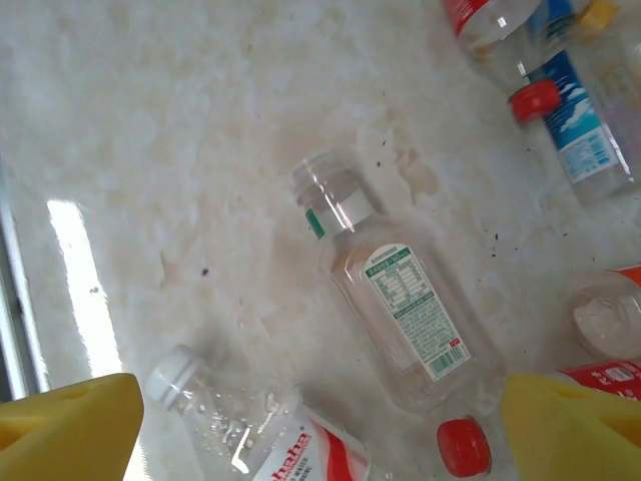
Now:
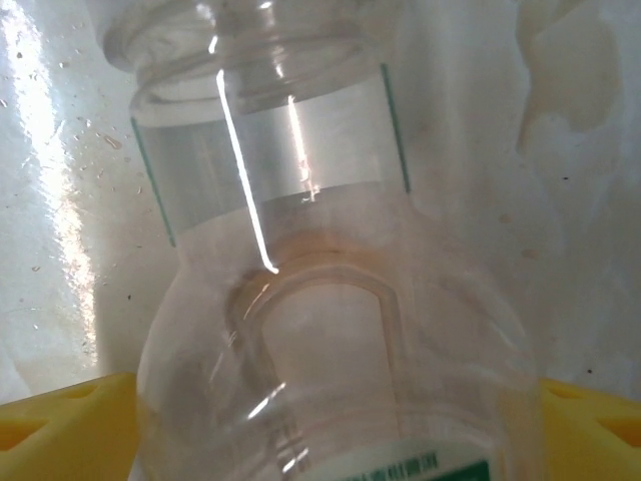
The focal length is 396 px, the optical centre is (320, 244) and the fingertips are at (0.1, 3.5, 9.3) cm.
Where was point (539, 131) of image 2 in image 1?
[418, 198]
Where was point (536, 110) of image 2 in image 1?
[414, 193]
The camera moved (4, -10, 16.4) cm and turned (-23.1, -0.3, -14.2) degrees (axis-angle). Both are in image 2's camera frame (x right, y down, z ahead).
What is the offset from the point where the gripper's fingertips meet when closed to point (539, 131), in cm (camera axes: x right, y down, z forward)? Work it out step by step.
In image 1: (418, 198)
Lens distortion: small
Corrected for the turn = (418, 198) rotated by (23.1, 0.3, 14.2) degrees = (464, 51)
Shift in y = 51 - 131 = -80 px
Pixels from centre = 51 - 244 = -193 px
Depth = (focal length * move down - pixels from centre * move ahead) / shift = (396 * (-10) - (-193) * 16.4) / (-80) = (-3960 - (-3165.2)) / (-80) = -794.8 / (-80) = 9.9 cm
Right of the camera = (x - centre x) * depth / focal length = (539 - 320) * 9.9 / 396 = 5.5 cm
Down from the camera = (y - centre y) * depth / focal length = (131 - 244) * 9.9 / 396 = -2.8 cm
Offset = (right, down, depth) - fingertips = (5.5, -2.8, 9.9) - (0.1, 3.5, 9.3) = (5.4, -6.3, 0.6) cm
Between the fingers? no
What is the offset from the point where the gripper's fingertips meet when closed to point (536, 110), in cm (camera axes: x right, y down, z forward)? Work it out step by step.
In image 1: (414, 193)
Lens distortion: small
Corrected for the turn = (414, 193) rotated by (23.1, 0.3, 14.2) degrees = (462, 44)
Shift in x = 462 - 536 = -74 px
Pixels from centre = 462 - 320 = 142 px
Depth = (focal length * move right - pixels from centre * move ahead) / shift = (396 * 4 - 142 * 16.4) / (-74) = (1584 - 2328.8) / (-74) = -744.8 / (-74) = 10.1 cm
Right of the camera = (x - centre x) * depth / focal length = (536 - 320) * 10.1 / 396 = 5.5 cm
Down from the camera = (y - centre y) * depth / focal length = (110 - 244) * 10.1 / 396 = -3.4 cm
Offset = (right, down, depth) - fingertips = (5.5, -3.4, 10.1) - (0.1, 3.5, 9.3) = (5.4, -6.9, 0.8) cm
Between the fingers? no
